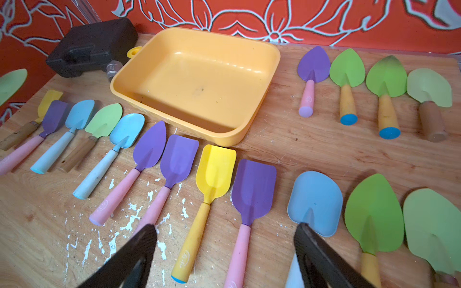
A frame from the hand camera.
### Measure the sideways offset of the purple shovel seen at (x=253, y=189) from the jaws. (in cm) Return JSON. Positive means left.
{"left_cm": -4.8}

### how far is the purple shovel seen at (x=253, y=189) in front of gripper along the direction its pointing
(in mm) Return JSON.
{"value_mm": 156}

